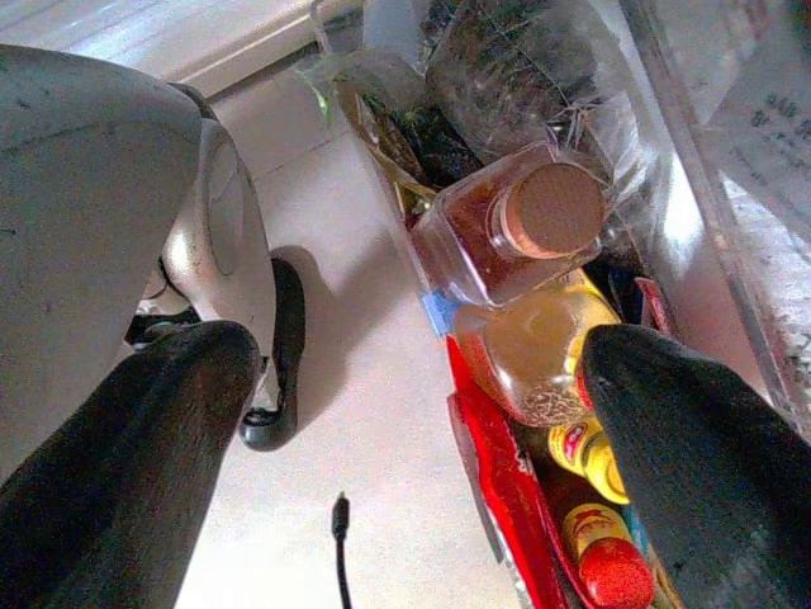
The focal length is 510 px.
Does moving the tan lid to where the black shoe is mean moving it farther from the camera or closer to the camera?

Farther

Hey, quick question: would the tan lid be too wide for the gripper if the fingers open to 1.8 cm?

Yes

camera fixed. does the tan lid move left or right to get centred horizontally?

Left

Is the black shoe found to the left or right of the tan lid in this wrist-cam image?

Left

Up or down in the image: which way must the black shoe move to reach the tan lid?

Up

